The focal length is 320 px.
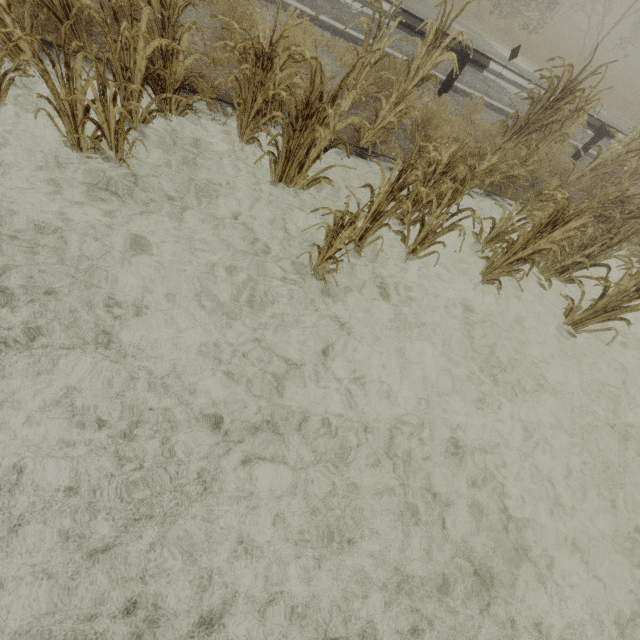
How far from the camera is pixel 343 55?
6539 mm

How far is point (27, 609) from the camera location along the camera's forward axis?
191 cm

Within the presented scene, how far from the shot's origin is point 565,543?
361cm

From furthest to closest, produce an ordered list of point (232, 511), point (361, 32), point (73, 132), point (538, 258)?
point (361, 32) > point (538, 258) > point (73, 132) > point (232, 511)

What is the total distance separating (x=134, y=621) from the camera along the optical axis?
2.05 meters

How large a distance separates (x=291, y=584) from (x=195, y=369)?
1899mm

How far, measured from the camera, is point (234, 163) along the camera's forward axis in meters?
4.50

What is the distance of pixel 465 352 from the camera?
14.8 ft

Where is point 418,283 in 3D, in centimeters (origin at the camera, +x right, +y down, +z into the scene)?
(149, -55, 484)

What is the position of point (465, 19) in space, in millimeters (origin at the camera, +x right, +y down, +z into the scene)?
(5851, -12083, 12867)

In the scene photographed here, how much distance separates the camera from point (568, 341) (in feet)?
18.5

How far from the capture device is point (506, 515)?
3490 millimetres

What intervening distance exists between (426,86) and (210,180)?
6.34m

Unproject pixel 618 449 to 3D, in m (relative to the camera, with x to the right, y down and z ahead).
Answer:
(4.42, 1.92, 4.73)

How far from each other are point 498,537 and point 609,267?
15.6 feet

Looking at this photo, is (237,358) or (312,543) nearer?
(312,543)

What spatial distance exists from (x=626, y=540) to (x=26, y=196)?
7760mm

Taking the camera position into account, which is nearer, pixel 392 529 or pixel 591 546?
pixel 392 529

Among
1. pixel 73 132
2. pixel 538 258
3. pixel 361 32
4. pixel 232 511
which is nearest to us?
pixel 232 511

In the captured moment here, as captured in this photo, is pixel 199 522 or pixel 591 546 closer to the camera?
pixel 199 522

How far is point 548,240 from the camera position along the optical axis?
4.28m

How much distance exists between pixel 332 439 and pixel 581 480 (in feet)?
11.6

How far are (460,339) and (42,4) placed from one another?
20.6 feet
